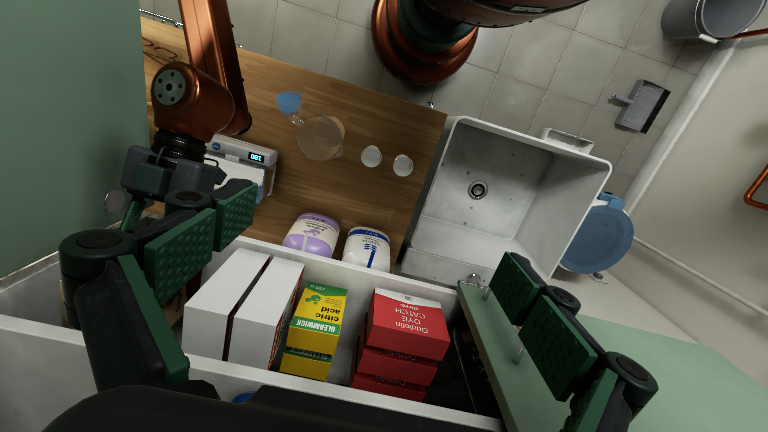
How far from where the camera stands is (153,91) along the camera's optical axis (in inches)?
15.85

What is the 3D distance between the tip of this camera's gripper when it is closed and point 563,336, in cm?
9.4

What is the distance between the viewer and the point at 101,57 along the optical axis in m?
0.377

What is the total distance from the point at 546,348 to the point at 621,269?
2218mm

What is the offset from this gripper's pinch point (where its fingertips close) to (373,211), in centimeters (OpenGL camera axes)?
(-3.4, 2.7, -87.6)

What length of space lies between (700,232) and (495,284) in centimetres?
197.8

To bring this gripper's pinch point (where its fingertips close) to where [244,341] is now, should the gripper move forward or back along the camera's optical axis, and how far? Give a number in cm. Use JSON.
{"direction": "forward", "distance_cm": 24.3}

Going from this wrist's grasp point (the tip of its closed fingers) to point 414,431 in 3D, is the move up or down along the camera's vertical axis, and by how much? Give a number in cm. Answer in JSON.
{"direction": "down", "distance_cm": 2.2}

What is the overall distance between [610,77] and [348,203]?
1.689m

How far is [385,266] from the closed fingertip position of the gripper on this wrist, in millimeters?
747

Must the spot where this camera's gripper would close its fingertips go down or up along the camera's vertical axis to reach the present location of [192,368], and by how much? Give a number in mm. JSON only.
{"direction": "down", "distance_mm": 147}

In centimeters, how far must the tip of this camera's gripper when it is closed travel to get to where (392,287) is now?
42.0

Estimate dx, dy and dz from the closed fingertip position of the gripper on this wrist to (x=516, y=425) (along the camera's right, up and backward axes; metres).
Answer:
(0.145, -0.215, -0.161)

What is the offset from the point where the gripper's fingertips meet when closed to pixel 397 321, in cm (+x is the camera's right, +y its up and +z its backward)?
(2.4, -16.0, -32.9)

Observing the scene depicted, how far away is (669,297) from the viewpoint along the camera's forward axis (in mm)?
1547

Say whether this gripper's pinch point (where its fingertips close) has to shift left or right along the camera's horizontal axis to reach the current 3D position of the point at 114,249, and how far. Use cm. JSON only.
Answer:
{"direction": "left", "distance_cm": 7.1}

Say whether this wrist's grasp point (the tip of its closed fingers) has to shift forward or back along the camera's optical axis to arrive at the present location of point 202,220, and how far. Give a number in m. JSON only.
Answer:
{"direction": "back", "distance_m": 0.058}

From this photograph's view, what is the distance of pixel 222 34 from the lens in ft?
1.581

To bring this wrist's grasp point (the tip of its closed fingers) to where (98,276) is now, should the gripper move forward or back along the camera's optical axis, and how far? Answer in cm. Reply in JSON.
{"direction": "back", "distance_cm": 8.9}

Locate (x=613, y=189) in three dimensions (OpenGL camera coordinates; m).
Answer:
(1.449, 0.167, -1.934)
